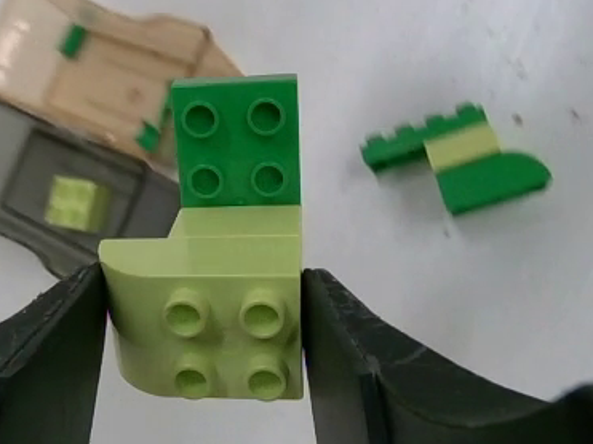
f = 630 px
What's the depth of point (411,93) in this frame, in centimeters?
36.2 cm.

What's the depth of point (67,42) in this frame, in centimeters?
43.5 cm.

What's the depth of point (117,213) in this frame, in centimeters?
40.7 cm.

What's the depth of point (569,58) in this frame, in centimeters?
34.1 cm.

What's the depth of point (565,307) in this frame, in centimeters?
32.2 cm.

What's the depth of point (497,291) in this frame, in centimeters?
33.2 cm.

